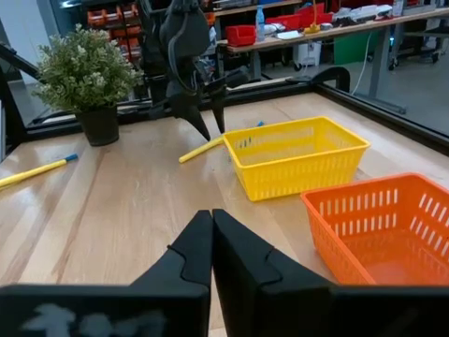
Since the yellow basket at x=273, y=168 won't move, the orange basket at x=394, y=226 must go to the left in the image to meet it.
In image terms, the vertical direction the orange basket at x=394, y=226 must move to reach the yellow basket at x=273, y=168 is up.
